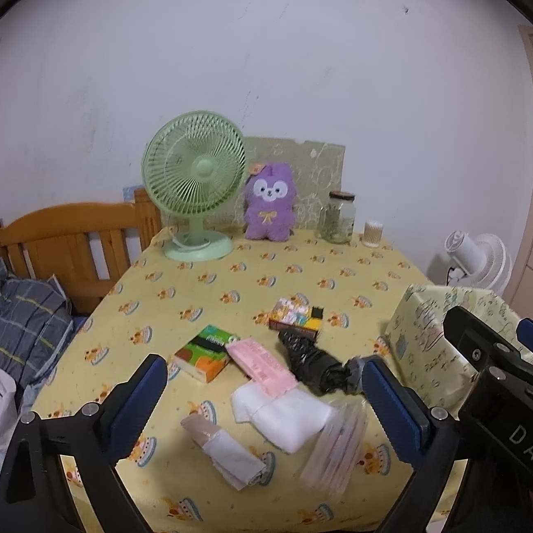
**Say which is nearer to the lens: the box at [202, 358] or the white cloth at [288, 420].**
The white cloth.

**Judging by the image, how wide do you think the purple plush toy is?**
125 mm.

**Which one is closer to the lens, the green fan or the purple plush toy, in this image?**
The green fan.

